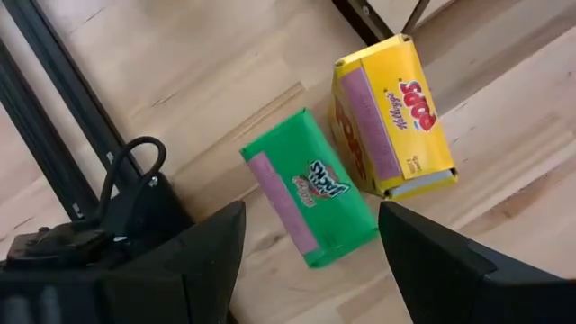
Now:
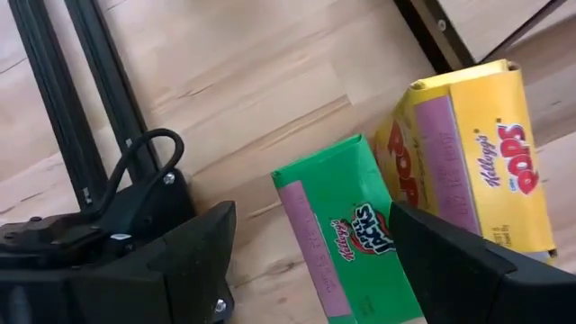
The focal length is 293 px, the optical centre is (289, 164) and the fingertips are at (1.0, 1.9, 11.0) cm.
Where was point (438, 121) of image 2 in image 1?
[358, 87]
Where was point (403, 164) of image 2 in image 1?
[348, 130]
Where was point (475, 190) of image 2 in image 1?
[391, 134]
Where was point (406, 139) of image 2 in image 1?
[344, 108]
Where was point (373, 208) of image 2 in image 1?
[323, 163]
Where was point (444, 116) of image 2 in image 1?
[361, 83]
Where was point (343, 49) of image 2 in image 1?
[291, 42]
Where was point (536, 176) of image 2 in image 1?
[434, 117]
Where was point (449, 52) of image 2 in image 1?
[378, 32]
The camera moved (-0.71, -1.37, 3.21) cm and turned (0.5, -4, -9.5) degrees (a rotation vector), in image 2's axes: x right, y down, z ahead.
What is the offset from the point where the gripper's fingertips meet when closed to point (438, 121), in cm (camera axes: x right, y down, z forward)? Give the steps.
In image 1: (358, 87)
Lens distortion: small
With the camera's turn undone = (358, 87) rotated by (-0.5, 4, 9.5) degrees = (392, 103)
Parallax in x = 392 - 438 = -46 px
Pixels from centre = 392 - 289 = 103 px
Depth = (focal length · move right - pixels from centre · move ahead) / parallax = (293 · (-0.71) - 103 · 3.21) / (-46) = (-208.03 - 330.63) / (-46) = -538.66 / (-46) = 11.7 cm
Right of the camera = (x - centre x) · depth / focal length = (438 - 289) · 11.7 / 293 = 5.9 cm
Down from the camera = (y - centre y) · depth / focal length = (121 - 164) · 11.7 / 293 = -1.7 cm
Offset = (right, down, depth) - fingertips = (5.9, -1.7, 11.7) - (1.0, 1.9, 11.0) = (4.9, -3.6, 0.7) cm
Between the fingers? no
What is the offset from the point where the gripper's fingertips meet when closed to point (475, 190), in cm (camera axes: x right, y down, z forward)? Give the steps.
In image 1: (391, 134)
Lens distortion: small
With the camera's turn undone = (391, 134) rotated by (-0.5, 4, 9.5) degrees = (418, 155)
Parallax in x = 418 - 475 = -57 px
Pixels from centre = 418 - 289 = 129 px
Depth = (focal length · move right - pixels from centre · move ahead) / parallax = (293 · (-0.71) - 129 · 3.21) / (-57) = (-208.03 - 414.09) / (-57) = -622.12 / (-57) = 10.9 cm
Right of the camera = (x - centre x) · depth / focal length = (475 - 289) · 10.9 / 293 = 6.9 cm
Down from the camera = (y - centre y) · depth / focal length = (190 - 164) · 10.9 / 293 = 1.0 cm
Offset = (right, down, depth) - fingertips = (6.9, 1.0, 10.9) - (1.0, 1.9, 11.0) = (5.9, -0.9, -0.1) cm
Between the fingers? no
